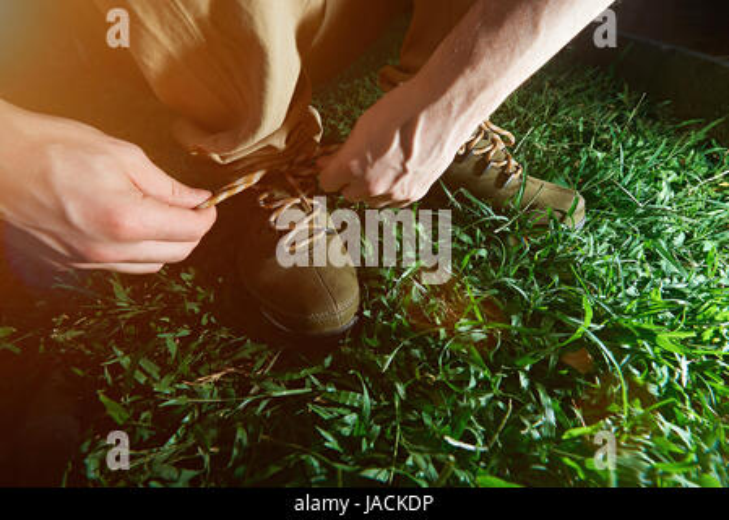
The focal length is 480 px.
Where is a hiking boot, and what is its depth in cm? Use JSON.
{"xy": [283, 280], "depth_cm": 44.7}
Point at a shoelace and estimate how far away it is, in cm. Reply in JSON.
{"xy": [284, 202], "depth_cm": 47.1}
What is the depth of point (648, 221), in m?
0.536
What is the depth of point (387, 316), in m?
0.472
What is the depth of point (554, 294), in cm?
47.0
